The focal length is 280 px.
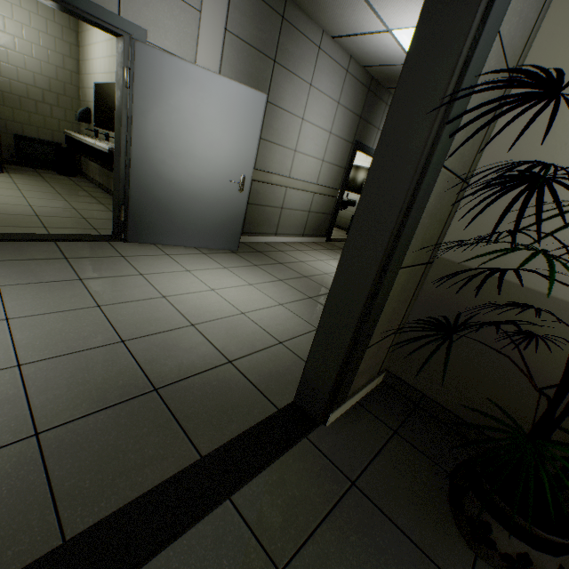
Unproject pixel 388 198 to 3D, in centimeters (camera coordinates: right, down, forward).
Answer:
(44, -36, 119)

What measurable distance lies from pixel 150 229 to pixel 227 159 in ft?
4.25

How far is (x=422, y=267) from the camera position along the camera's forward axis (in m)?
1.71

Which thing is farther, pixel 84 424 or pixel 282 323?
pixel 282 323

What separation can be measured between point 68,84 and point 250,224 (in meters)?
5.44

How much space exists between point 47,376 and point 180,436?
0.79m

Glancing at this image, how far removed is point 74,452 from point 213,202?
312 centimetres

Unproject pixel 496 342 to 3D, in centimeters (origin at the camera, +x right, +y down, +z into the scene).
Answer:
(123, 34, 165)

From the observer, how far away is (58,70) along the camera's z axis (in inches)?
235

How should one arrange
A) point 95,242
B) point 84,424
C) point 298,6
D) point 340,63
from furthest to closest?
point 340,63 > point 298,6 > point 95,242 > point 84,424

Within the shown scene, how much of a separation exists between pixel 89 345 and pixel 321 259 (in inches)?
153

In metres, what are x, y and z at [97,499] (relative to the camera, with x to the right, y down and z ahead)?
(-0.69, 0.79, 1.05)

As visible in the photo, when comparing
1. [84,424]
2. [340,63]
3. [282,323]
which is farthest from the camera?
[340,63]

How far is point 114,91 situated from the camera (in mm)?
5051

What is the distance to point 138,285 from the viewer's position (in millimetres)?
2588

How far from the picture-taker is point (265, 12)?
3.57m

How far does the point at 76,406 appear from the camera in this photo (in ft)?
4.47

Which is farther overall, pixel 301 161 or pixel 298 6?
pixel 301 161

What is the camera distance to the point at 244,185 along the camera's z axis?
384cm

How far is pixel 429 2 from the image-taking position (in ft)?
3.32

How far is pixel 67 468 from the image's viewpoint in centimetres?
112

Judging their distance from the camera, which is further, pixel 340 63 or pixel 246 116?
pixel 340 63

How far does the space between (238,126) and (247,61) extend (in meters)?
0.96
